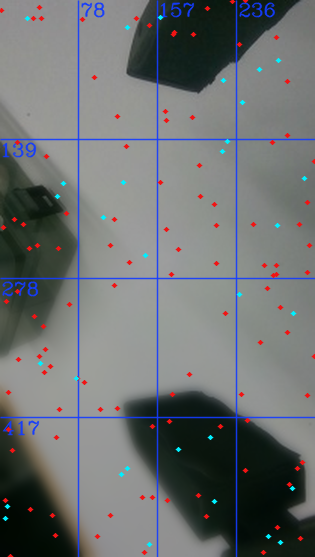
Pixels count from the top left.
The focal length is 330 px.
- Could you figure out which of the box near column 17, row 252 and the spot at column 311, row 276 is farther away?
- The box near column 17, row 252 is the farther one.
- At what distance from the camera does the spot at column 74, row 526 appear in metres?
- The depth is 0.41 m.
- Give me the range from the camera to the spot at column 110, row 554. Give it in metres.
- Looks like 0.32 m.
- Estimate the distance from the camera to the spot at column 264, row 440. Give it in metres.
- The depth is 0.08 m.
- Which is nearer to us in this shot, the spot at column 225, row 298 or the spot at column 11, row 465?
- Pretty sure it's the spot at column 225, row 298.
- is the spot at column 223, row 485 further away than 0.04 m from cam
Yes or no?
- Yes.
